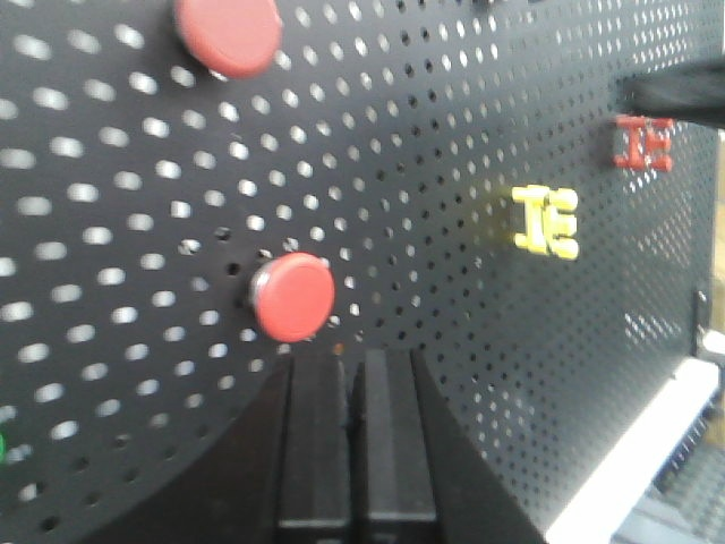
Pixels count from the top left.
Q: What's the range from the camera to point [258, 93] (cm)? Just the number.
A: 24
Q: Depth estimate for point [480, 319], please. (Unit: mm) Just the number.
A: 380
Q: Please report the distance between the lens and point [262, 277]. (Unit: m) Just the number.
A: 0.23
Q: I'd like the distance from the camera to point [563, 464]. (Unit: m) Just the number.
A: 0.49
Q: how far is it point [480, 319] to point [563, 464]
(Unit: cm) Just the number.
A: 20
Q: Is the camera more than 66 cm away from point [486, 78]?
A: Nope
